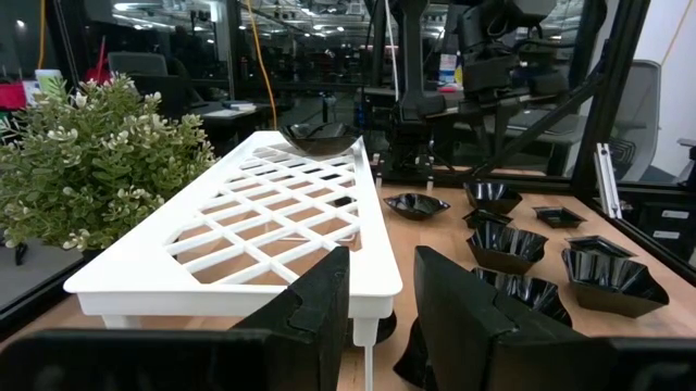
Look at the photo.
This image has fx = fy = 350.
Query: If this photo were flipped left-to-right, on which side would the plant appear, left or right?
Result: Right
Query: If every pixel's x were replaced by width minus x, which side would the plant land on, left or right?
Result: Right
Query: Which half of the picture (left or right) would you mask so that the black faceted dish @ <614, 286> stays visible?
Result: Left
